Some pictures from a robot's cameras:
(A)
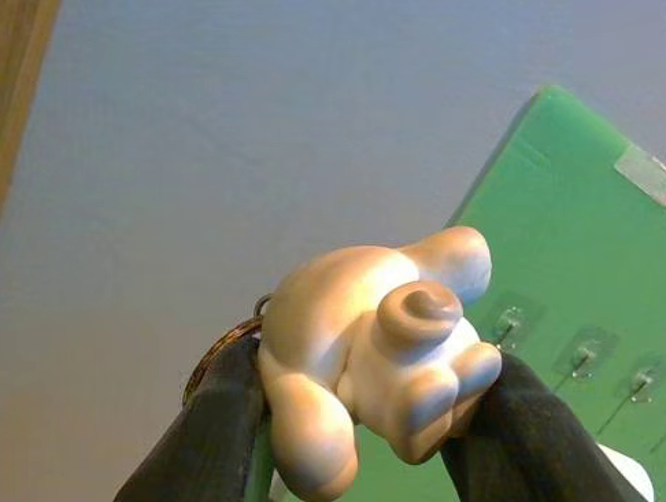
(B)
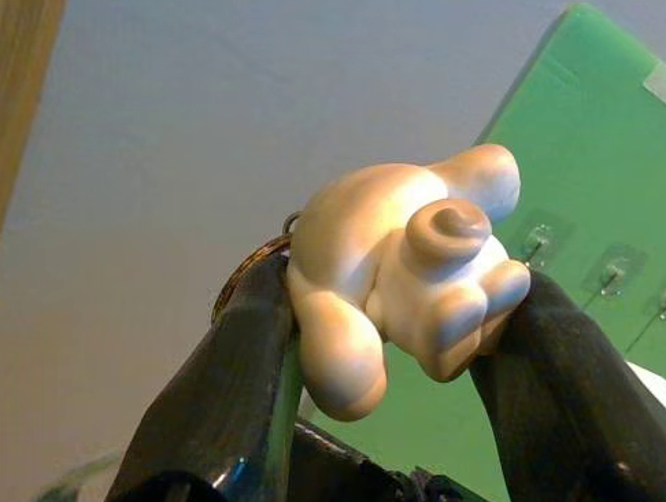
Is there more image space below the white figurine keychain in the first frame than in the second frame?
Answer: No
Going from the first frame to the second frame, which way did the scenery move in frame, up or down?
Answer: Up
